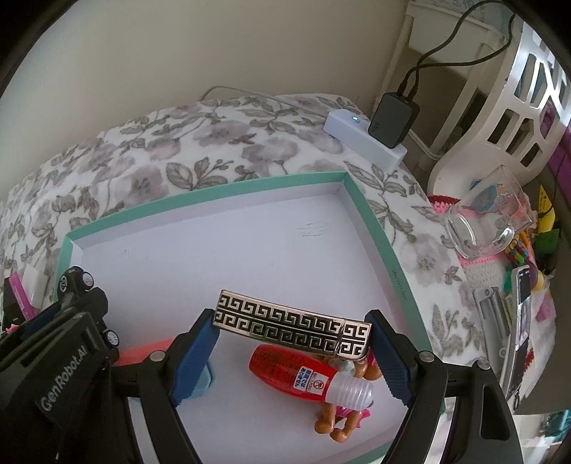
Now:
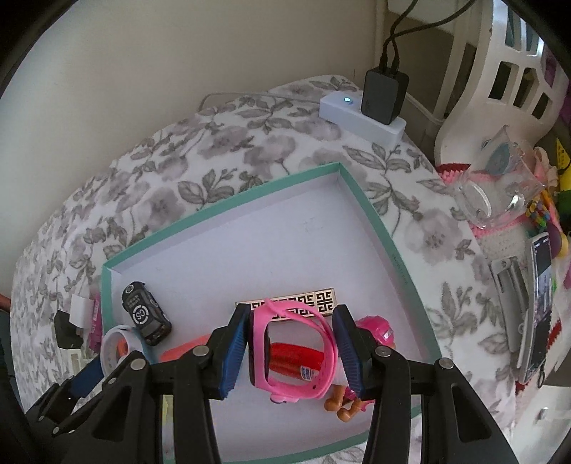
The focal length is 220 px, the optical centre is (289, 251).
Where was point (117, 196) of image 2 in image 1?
[97, 167]
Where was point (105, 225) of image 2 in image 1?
[77, 194]
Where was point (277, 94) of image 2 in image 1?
[283, 100]
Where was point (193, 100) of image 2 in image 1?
[198, 89]
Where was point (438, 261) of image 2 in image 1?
[429, 283]
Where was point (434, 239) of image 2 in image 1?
[426, 262]
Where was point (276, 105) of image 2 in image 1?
[281, 111]
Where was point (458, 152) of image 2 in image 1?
[449, 187]
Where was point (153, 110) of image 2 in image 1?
[156, 89]
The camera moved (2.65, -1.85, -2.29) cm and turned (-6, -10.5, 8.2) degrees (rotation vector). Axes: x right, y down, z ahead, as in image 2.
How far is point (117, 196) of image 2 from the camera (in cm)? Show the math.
In image 1: (97, 167)
Lens distortion: too large to triangulate
Depth ≈ 27.3 cm
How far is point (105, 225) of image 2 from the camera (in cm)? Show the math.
In image 1: (77, 194)
Lens distortion: too large to triangulate
Depth ≈ 24.4 cm
